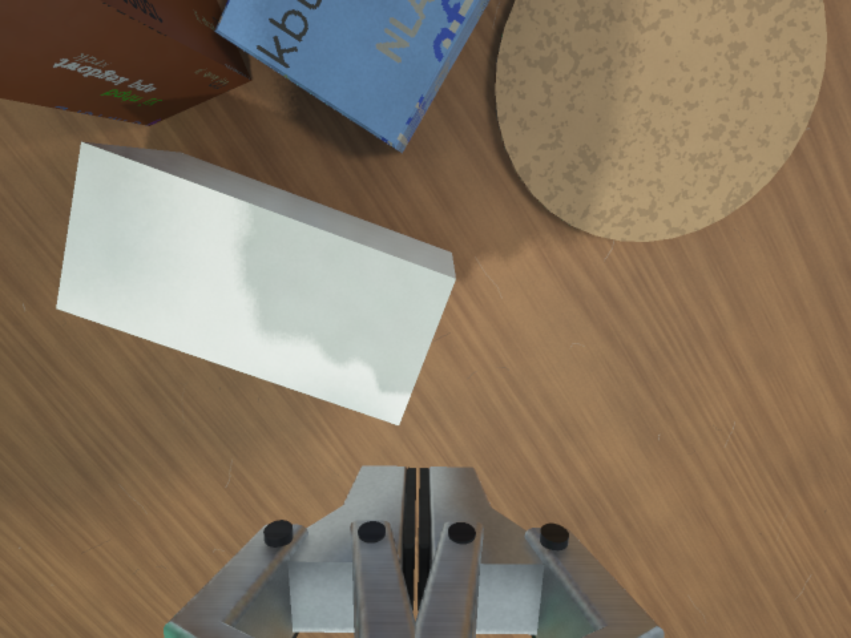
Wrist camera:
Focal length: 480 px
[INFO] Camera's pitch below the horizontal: 74 deg
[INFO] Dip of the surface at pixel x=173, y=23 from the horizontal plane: 90 deg
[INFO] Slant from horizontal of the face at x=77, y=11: 90 deg
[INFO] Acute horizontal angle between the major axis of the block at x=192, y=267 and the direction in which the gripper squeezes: 19 deg
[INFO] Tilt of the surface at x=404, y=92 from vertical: 90 deg
